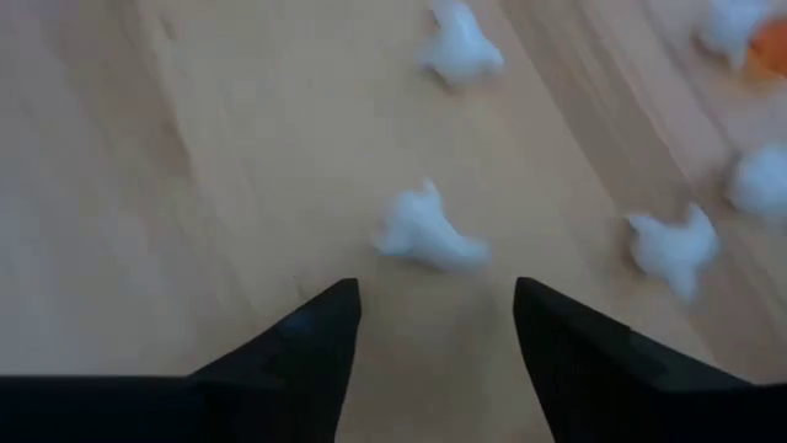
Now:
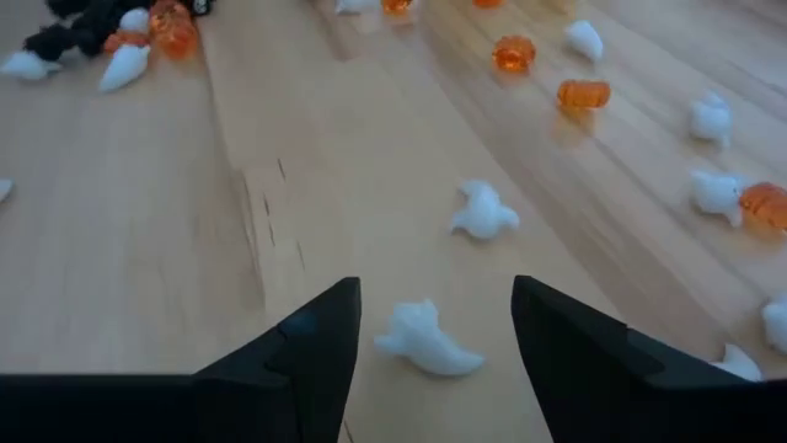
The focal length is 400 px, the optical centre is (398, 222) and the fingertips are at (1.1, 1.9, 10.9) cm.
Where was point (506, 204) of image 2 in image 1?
[486, 36]
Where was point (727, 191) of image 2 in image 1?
[740, 26]
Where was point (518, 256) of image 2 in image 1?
[497, 107]
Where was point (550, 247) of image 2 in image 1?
[533, 95]
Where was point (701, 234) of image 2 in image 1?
[694, 77]
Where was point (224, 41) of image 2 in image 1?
out of view
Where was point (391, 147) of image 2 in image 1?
out of view
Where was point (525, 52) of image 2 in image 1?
out of view
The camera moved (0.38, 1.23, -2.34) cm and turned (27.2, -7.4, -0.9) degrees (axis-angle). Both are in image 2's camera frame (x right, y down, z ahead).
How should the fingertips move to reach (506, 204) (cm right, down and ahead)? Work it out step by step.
Same point in image 1: (486, 36)
Lens distortion: small
Without the rotation = (486, 36) rotated by (-27.2, 7.4, 0.9) degrees = (533, 237)
Parallax in y = 237 − 204 = 33 px
Pixels from centre = 237 − 222 = 15 px
Depth = (focal length × move down − pixels from centre × move ahead) / parallax = (400 × 1.23 − 15 × (-2.34)) / 33 = (492 − (-35.1)) / 33 = 527.1 / 33 = 16.0 cm
Right of the camera = (x − centre x) × depth / focal length = (506 − 398) × 16.0 / 400 = 4.3 cm
Down from the camera = (y − centre y) × depth / focal length = (204 − 222) × 16.0 / 400 = -0.7 cm
From the fingertips = (right, down, depth) − fingertips = (4.3, -0.7, 16.0) − (1.1, 1.9, 10.9) = (3.2, -2.6, 5.1) cm
Between the fingers? no
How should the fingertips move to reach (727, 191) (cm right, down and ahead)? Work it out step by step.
Same point in image 1: (740, 26)
Lens distortion: small
Without the rotation = (740, 26) rotated by (-27.2, 7.4, 0.9) degrees = (796, 225)
Parallax in x = 796 − 727 = 69 px
Pixels from centre = 796 − 398 = 398 px
Depth = (focal length × move right − pixels from centre × move ahead) / parallax = (400 × 0.38 − 398 × (-2.34)) / 69 = (152 − (-931.32)) / 69 = 1083.32 / 69 = 15.7 cm
Right of the camera ≈ 13.1 cm
Down from the camera ≈ -1.3 cm
From the fingertips = (right, down, depth) − fingertips = (13.1, -1.3, 15.7) − (1.1, 1.9, 10.9) = (12.0, -3.2, 4.8) cm
Between the fingers? no
